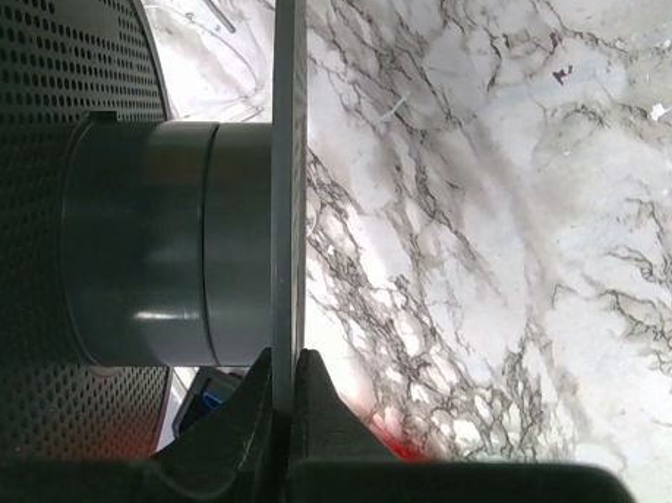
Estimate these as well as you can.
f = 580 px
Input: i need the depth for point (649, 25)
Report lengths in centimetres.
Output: Point (649, 25) lies at roughly 25.7 centimetres from the camera.
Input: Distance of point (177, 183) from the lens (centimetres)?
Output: From the lens, point (177, 183) is about 15.0 centimetres away.
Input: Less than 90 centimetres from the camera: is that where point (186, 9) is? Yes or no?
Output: Yes
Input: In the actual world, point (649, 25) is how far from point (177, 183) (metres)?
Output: As the crow flies, point (649, 25) to point (177, 183) is 0.222 metres.
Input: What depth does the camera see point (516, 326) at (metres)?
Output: Point (516, 326) appears at a camera distance of 0.367 metres.
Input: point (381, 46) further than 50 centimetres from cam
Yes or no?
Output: No
